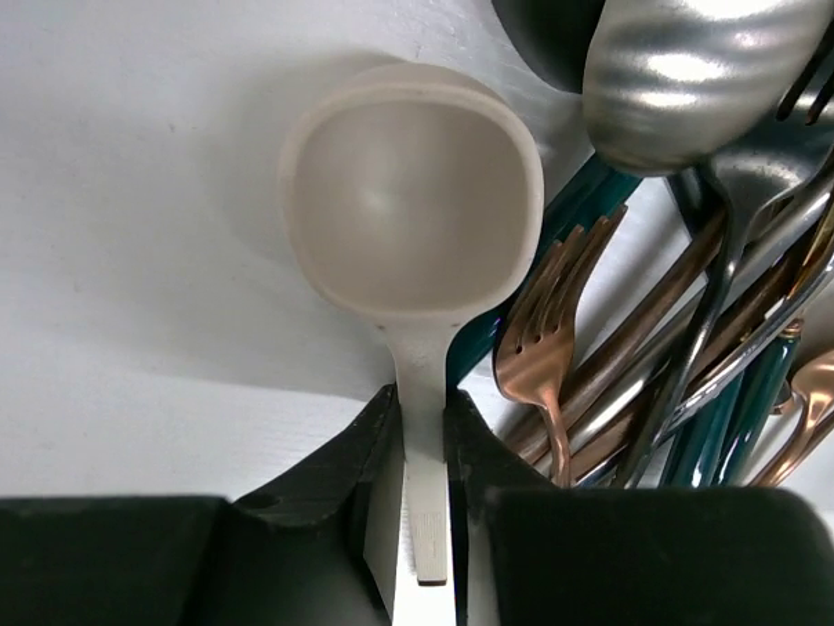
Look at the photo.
[request] If someone at the camera is told to take the leftmost of the two, which do they pick, the white spoon located at [410, 173] or the copper fork located at [537, 344]?
[reply] The white spoon
[request] Should I tell a person facing the camera to turn to their left from the copper fork located at [537, 344] to find the white spoon located at [410, 173]?
[reply] No
[request] In standard image coordinates, where y grows downward, which of the white spoon located at [410, 173] or the copper fork located at [537, 344] has the smaller y value?
[reply] The white spoon
